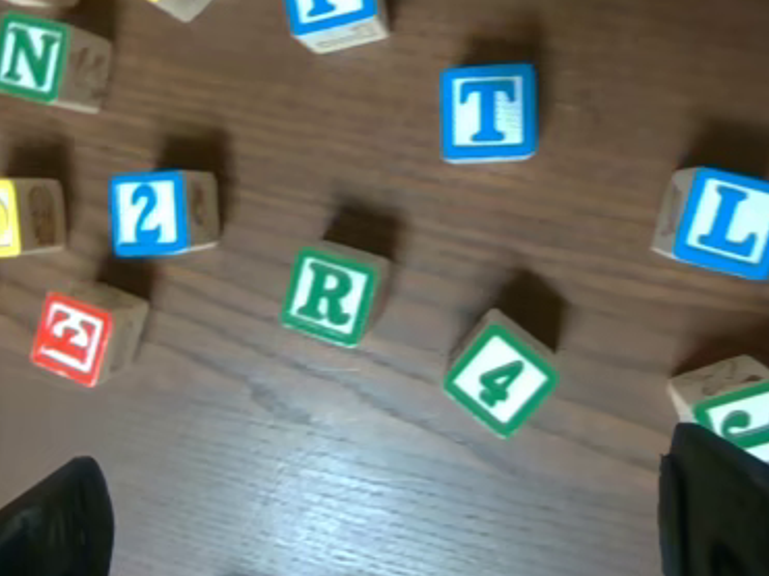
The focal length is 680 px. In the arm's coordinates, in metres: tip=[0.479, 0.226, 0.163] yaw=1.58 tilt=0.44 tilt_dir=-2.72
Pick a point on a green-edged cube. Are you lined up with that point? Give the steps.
Green-edged cube: pixel (504, 365)
Spot straight below the gripper: (448, 331)
Error right in the picture ≈ 0.021 m
Error up in the picture ≈ -0.006 m
Picture right, in the arm's axes = (cos(yaw), sin(yaw)) = (cos(1.58), sin(1.58)) = (-0.009, 1.000)
Picture up, in the arm's axes = (-sin(yaw), cos(yaw)) = (-1.000, -0.009)
Move = error right × picture right + error up × picture up = 0.021 × (-0.009, 1.000) + (-0.006) × (-1.000, -0.009) = (0.006, 0.021) m
Goal = tip + move = (0.479, 0.226) + (0.006, 0.021) = (0.485, 0.247) m
Distance to move = √(0.006² + 0.021²) = 0.022 m
Lined up (within 0.02 m)? 0.022 ≥ 0.02, so no
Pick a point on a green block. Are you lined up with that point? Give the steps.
Green block: pixel (30, 38)
Spot straight below the gripper: (448, 331)
Error right in the picture ≈ -0.154 m
Error up in the picture ≈ 0.109 m
Picture right, in the arm's axes = (cos(yaw), sin(yaw)) = (cos(1.58), sin(1.58)) = (-0.009, 1.000)
Picture up, in the arm's axes = (-sin(yaw), cos(yaw)) = (-1.000, -0.009)
Move = error right × picture right + error up × picture up = -0.154 × (-0.009, 1.000) + 0.109 × (-1.000, -0.009) = (-0.108, -0.155) m
Goal = tip + move = (0.479, 0.226) + (-0.108, -0.155) = (0.371, 0.071) m
Distance to move = √((-0.108)² + (-0.155)²) = 0.189 m
Lined up (within 0.02 m)? 0.189 ≥ 0.02, so no
